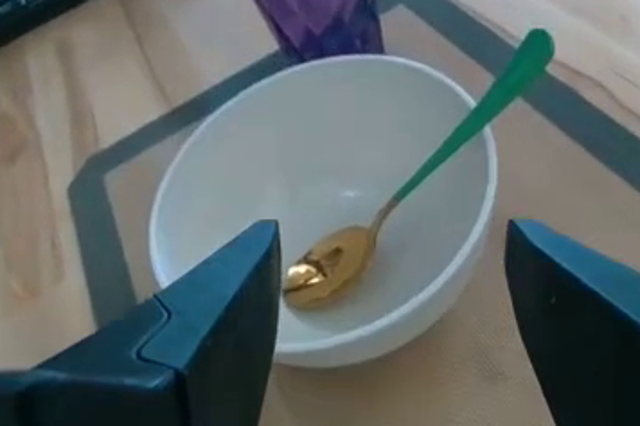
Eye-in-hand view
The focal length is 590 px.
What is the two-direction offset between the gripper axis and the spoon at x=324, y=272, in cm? Left by 2.3 centimeters / down by 9.4 centimeters
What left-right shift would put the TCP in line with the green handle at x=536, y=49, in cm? Right by 5.8 centimeters
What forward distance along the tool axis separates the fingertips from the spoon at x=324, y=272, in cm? About 13.8 centimeters
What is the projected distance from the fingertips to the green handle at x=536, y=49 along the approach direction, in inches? About 4.7 inches
